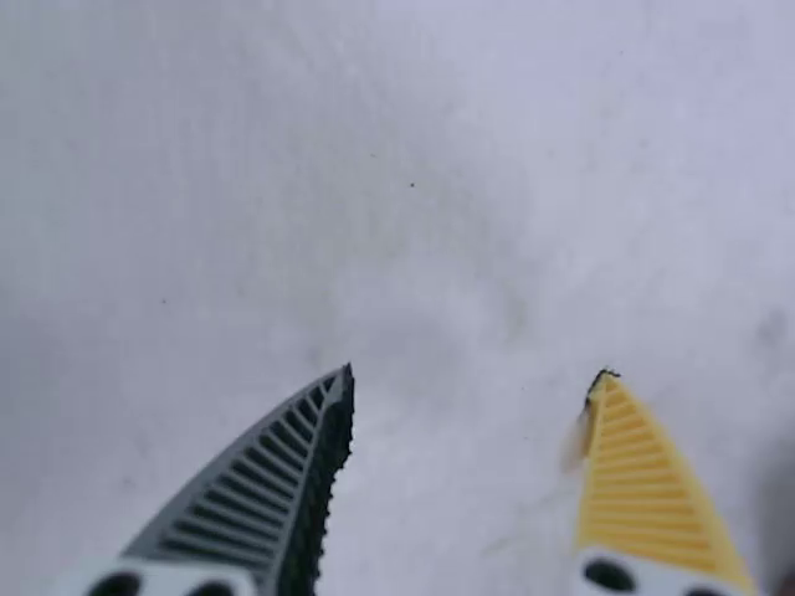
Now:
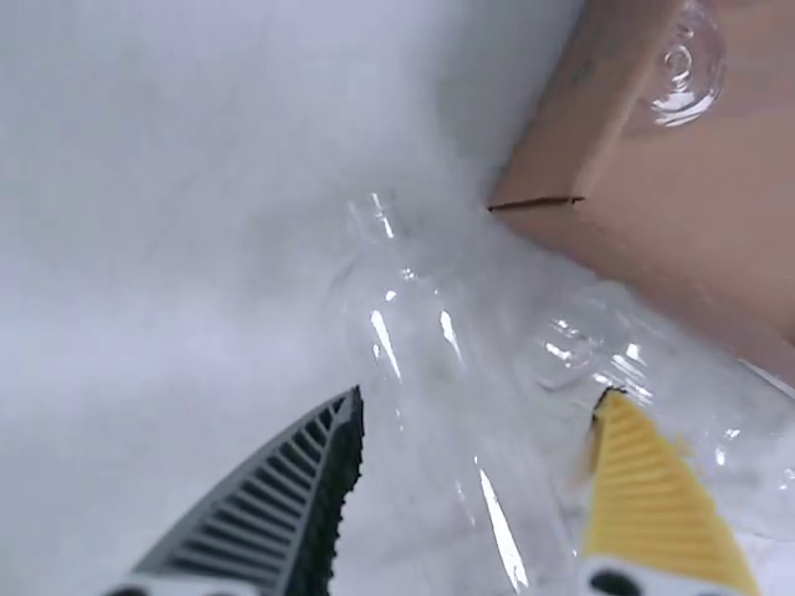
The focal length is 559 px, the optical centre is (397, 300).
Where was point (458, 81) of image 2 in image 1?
[789, 486]
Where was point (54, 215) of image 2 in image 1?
[413, 509]
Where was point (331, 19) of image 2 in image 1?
[706, 407]
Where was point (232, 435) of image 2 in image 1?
out of view
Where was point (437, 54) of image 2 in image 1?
[780, 458]
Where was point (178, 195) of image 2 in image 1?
[522, 521]
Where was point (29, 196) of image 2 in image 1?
[399, 487]
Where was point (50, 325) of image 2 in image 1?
out of view
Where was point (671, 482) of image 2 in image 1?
on the gripper
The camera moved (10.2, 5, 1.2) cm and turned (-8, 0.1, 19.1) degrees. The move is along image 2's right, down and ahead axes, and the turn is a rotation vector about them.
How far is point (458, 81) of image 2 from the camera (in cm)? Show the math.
In image 1: (789, 486)
Lens distortion: small
Without the rotation = (789, 486) rotated by (8, -0.1, -19.1) degrees = (806, 271)
Shift in x = 806 − 458 = 348 px
Pixels from centre = 806 − 397 = 409 px
Depth = (focal length × move right − pixels from centre × move ahead) ÷ shift = (559 × 10.2 − 409 × 1.2) ÷ 348 = (5701.8 − 490.8) ÷ 348 = 5211 ÷ 348 = 15.0 cm
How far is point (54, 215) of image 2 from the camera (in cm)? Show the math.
In image 1: (413, 509)
Lens distortion: small
Without the rotation = (413, 509) rotated by (8, -0.1, -19.1) degrees = (464, 410)
Shift in x = 464 − 54 = 410 px
Pixels from centre = 464 − 397 = 67 px
Depth = (focal length × move right − pixels from centre × move ahead) ÷ shift = (559 × 10.2 − 67 × 1.2) ÷ 410 = (5701.8 − 80.4) ÷ 410 = 5621.4 ÷ 410 = 13.7 cm
